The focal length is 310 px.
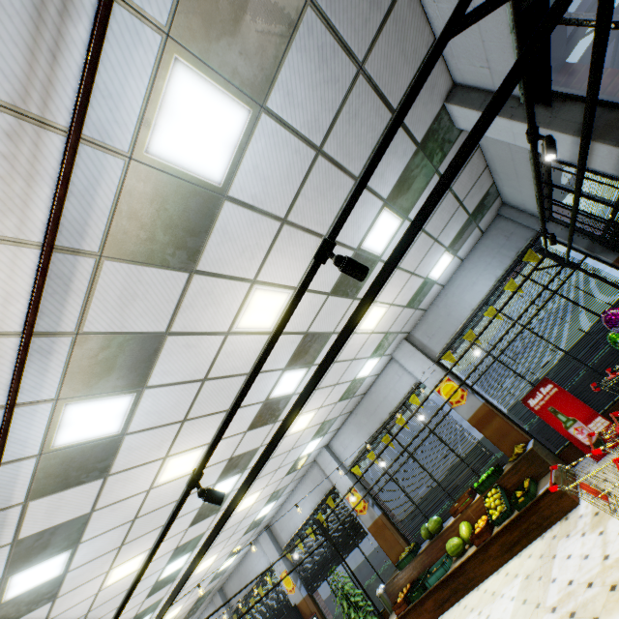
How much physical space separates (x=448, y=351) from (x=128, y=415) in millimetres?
8052

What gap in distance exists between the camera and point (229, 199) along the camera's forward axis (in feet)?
10.5

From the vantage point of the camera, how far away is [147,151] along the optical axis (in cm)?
250

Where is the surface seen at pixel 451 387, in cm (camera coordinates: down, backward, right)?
(223, -887, 406)

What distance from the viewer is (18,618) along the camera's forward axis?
5348 millimetres

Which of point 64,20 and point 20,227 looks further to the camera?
point 20,227

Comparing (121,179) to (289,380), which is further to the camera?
(289,380)

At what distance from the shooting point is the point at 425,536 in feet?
27.5

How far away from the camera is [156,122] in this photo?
2426 mm

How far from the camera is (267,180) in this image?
3359 millimetres

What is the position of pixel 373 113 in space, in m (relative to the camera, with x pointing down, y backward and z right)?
(-2.37, -3.74, 0.78)

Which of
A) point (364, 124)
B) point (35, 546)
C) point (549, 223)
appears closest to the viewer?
point (364, 124)

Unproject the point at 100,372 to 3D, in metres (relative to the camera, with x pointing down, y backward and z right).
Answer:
(0.71, -3.46, -2.34)

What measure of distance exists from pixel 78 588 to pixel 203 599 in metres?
11.0

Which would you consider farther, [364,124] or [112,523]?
[112,523]

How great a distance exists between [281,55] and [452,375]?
877 centimetres

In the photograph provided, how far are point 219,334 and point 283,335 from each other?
1337mm

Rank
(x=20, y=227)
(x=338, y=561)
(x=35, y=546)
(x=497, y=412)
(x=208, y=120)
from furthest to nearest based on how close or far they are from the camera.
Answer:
1. (x=338, y=561)
2. (x=497, y=412)
3. (x=35, y=546)
4. (x=208, y=120)
5. (x=20, y=227)

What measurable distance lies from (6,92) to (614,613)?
22.9ft

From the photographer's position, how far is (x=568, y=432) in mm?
6895

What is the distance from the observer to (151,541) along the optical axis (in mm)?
6891

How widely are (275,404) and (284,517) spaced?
8.85m

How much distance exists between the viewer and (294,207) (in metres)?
3.83
